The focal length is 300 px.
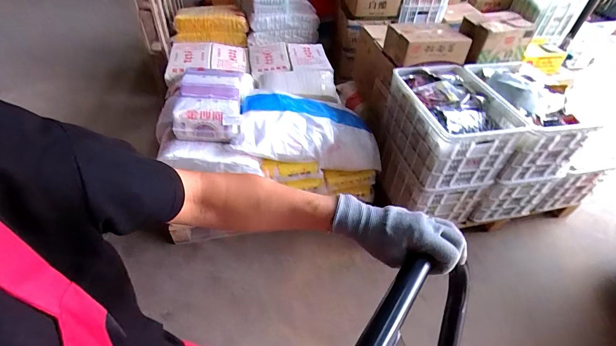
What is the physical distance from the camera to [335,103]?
1.708 m

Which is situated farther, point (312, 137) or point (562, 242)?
point (562, 242)

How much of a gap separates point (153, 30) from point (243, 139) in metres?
1.722

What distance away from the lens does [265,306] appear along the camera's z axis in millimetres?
1362

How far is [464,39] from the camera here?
4.857 ft

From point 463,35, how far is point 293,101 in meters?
0.892

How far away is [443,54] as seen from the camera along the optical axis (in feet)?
4.944

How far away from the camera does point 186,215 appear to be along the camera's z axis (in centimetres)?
35.4

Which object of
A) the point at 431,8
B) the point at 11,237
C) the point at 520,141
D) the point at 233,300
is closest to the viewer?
the point at 11,237

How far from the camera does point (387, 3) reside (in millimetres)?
2114

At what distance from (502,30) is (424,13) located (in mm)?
868

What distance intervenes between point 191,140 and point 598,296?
6.857ft

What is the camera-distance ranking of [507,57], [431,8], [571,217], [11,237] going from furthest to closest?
[431,8] > [571,217] > [507,57] > [11,237]

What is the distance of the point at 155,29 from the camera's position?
2321mm

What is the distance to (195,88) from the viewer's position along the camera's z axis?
140.7cm

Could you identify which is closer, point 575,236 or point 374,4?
point 575,236

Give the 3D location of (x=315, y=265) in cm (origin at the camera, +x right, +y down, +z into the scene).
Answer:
(3.8, 45.1, 147.9)

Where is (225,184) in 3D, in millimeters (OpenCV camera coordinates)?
(-98, 14, 358)

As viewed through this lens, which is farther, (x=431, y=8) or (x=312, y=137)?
(x=431, y=8)

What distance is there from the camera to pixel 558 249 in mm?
1666

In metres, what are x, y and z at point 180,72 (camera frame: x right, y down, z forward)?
(-0.756, -0.600, 1.805)

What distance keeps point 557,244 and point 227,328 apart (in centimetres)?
179.0

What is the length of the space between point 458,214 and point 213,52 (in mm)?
1772
